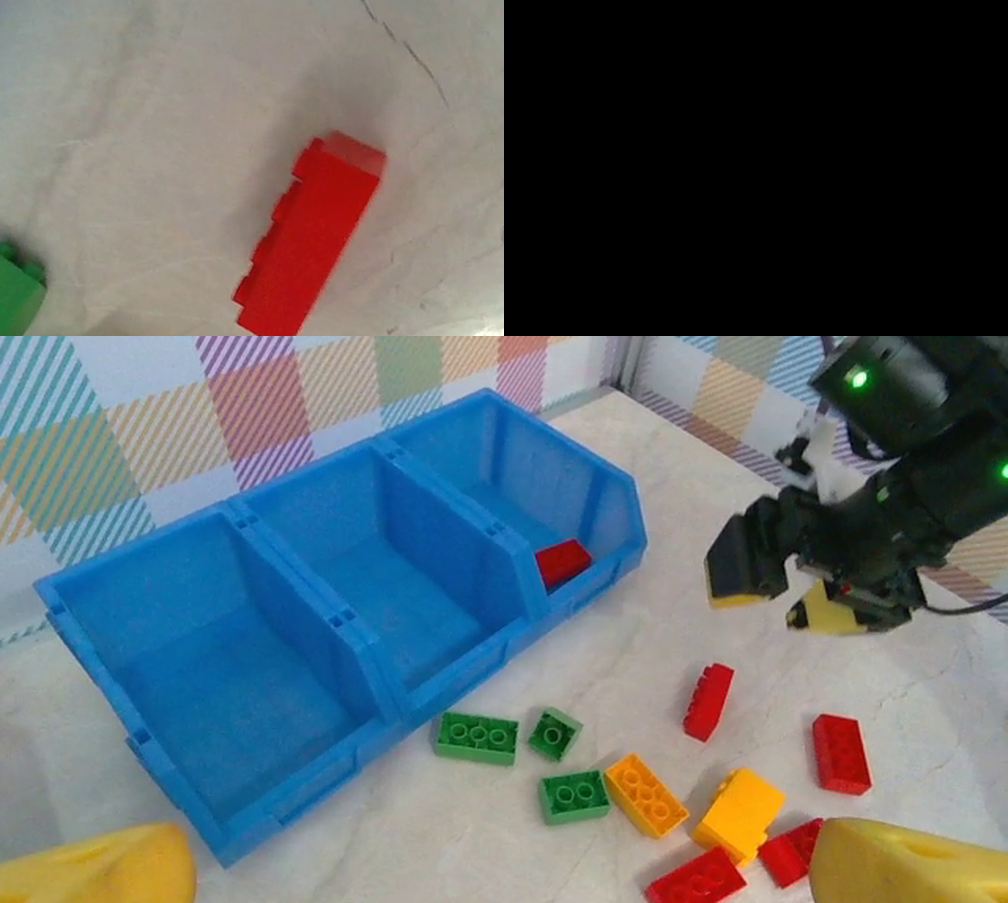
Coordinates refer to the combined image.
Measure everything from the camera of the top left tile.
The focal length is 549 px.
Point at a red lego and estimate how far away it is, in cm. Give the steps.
Position in the image: (309, 238)
Endpoints: (256, 334), (354, 140)
Apparent size = √((354 − 256)² + (334 − 140)²) = 217 px
Real size ≈ 6.9 cm
Depth = focal length × real size / apparent size = 549 × 6.9 / 217 = 17.5 cm
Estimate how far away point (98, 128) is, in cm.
20.8
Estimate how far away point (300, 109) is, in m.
0.181
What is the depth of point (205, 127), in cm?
19.4
